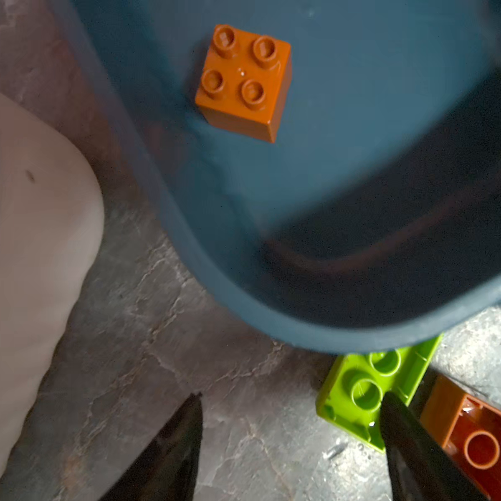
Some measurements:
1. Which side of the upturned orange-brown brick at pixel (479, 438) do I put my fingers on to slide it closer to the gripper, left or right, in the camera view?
right
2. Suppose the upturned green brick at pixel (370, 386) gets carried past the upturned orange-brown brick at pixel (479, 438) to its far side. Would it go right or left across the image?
right
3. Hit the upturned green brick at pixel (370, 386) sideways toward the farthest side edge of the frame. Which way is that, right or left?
left
